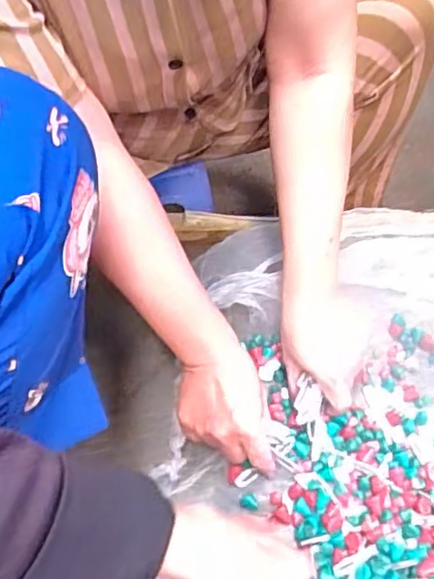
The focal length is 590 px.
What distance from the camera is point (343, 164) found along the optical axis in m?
0.537

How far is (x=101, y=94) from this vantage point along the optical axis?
48.7 centimetres

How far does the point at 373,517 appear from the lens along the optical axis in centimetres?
52.7

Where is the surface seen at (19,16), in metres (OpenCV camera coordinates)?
(-0.134, -0.185, 0.394)

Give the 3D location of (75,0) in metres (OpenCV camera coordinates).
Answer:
(-0.100, -0.204, 0.406)

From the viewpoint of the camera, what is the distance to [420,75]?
61.7 cm

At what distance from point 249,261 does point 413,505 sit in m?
0.295

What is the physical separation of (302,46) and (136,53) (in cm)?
14.0

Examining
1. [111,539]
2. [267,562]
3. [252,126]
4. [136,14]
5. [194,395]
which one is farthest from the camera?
[252,126]

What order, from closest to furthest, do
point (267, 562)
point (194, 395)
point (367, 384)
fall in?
point (267, 562) → point (194, 395) → point (367, 384)

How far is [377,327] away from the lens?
661mm

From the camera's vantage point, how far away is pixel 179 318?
52.7cm

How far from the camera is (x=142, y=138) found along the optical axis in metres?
0.619

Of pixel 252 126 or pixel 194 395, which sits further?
pixel 252 126

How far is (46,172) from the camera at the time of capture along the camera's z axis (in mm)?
326

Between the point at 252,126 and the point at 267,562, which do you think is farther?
the point at 252,126

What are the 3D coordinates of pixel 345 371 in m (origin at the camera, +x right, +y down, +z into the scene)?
(0.119, 0.075, 0.546)

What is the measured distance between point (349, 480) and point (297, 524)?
6.4cm

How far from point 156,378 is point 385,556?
0.902 feet

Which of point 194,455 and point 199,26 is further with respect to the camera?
point 194,455

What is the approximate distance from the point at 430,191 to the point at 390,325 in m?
0.467

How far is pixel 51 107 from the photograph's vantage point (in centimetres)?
33.4

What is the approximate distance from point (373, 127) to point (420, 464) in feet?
1.219
